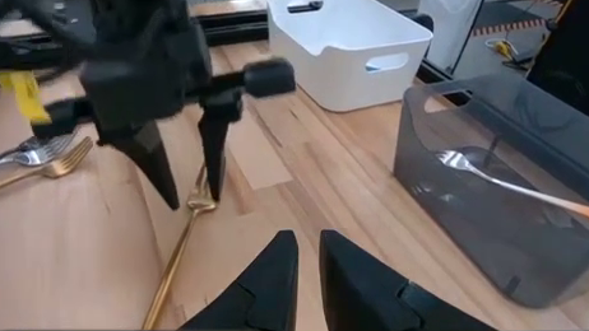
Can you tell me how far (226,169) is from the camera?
1.292 feet

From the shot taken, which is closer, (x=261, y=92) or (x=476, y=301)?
(x=261, y=92)

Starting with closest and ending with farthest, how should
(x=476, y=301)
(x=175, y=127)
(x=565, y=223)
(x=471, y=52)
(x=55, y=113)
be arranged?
1. (x=55, y=113)
2. (x=476, y=301)
3. (x=565, y=223)
4. (x=175, y=127)
5. (x=471, y=52)

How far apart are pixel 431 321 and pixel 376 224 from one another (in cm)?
29.9

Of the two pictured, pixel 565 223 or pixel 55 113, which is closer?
pixel 55 113

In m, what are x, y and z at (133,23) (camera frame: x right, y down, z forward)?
(-0.091, -0.080, 0.229)

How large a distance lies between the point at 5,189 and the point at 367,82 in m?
0.376

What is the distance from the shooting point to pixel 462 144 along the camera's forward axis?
45.2 cm

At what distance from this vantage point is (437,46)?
7.544 ft

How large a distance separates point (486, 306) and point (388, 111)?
0.260 metres

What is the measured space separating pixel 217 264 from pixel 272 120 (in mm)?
204

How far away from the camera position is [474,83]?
410 mm

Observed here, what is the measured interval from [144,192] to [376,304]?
32.7cm

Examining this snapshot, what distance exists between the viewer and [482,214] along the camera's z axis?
31.4 cm

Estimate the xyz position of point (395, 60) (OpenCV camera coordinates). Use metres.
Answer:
(0.114, -0.119, 0.475)

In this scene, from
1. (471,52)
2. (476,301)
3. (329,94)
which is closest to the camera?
(476,301)

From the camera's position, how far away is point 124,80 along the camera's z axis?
0.216 m

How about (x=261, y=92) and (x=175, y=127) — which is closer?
(x=261, y=92)

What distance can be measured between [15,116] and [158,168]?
246 millimetres

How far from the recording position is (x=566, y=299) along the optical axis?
307mm

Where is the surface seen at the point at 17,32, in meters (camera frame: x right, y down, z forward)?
(-0.408, -0.196, 0.587)

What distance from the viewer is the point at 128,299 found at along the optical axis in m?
0.279

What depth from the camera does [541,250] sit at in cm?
27.9
